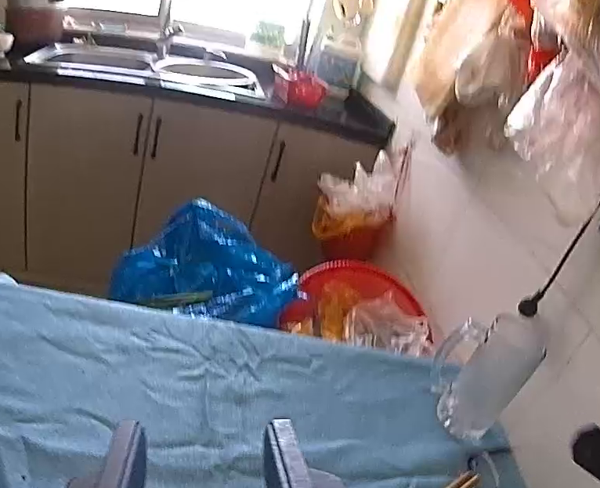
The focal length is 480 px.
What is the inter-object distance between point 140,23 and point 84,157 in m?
0.735

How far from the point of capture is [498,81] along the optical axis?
33.52 inches

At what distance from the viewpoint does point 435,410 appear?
0.592 m

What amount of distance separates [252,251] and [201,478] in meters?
0.545

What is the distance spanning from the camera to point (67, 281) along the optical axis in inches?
60.40

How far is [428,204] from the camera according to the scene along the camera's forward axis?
118.6 cm

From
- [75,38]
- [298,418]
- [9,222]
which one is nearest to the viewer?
[298,418]

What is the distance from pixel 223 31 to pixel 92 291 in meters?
1.121

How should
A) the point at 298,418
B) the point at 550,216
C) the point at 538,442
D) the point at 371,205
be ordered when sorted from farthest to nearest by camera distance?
the point at 371,205 > the point at 550,216 > the point at 538,442 > the point at 298,418

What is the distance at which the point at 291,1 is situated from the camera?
1771 millimetres

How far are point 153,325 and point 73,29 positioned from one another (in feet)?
5.021

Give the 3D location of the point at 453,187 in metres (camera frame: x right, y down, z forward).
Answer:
(0.361, -0.137, 1.083)

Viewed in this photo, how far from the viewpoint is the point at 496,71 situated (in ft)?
2.798

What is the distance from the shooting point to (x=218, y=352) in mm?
549

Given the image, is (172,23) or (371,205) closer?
(371,205)

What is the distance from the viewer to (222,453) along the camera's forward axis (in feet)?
1.407

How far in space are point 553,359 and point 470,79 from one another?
1.779 ft

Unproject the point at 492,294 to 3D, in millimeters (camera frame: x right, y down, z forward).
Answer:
(379, 87, 887)

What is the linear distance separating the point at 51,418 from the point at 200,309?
1.250 feet

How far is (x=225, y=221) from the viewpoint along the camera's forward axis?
0.957 metres

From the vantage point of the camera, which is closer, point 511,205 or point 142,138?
point 511,205

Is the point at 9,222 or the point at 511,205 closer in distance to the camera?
the point at 511,205

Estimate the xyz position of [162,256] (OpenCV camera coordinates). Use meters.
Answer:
(-0.262, 0.022, 0.898)
